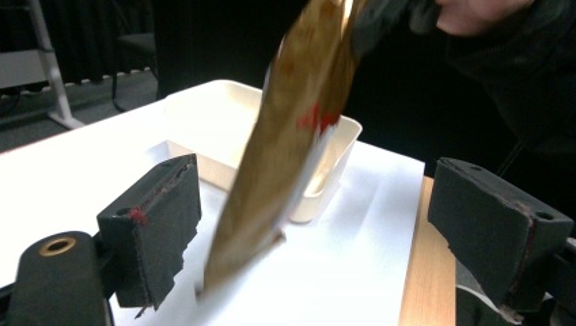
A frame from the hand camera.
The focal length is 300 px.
Need depth of the hanging packet at 287,135 from the camera. Roughly is fine.
It's about 140 millimeters away.
What margin of depth does the spot at 207,163 have over the spot at 356,281? Roughly is fine.
I'd say 67 millimeters.
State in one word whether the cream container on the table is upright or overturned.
Upright
does the spot at 317,190 sit further than 300 millimeters away from the lens
Yes or no?
Yes
Tell me the distance from the viewpoint to the spot at 163,211. Roughly is fine.
It's roughly 74 millimeters from the lens.
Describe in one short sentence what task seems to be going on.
A person seems to be holding out a shiny brown packet for the gripper to take.
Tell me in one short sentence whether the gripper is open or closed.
The gripper is open.
